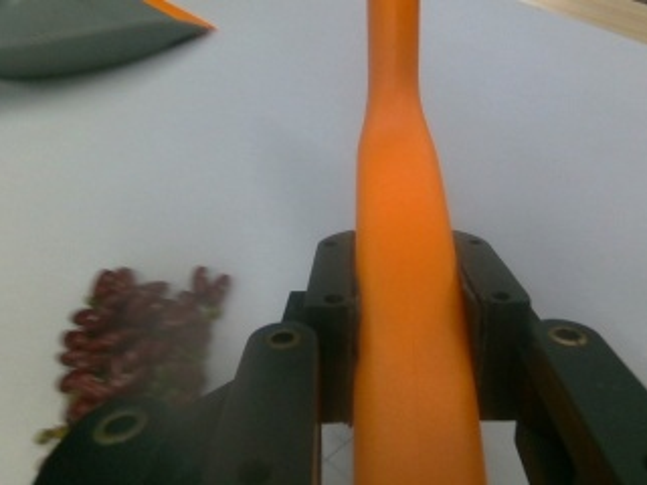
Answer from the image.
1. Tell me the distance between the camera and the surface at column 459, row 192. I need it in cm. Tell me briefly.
It's about 19.6 centimeters away.
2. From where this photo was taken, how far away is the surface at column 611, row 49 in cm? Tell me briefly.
The depth is 25.2 centimeters.
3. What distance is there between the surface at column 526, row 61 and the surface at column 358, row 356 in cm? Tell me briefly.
24.5 centimeters or so.
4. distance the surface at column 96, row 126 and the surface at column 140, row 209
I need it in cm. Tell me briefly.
It comes to 7.7 centimeters.
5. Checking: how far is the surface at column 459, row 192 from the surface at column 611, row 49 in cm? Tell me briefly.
I get 15.9 centimeters.
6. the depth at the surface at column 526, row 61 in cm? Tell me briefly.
It's roughly 25.3 centimeters from the lens.
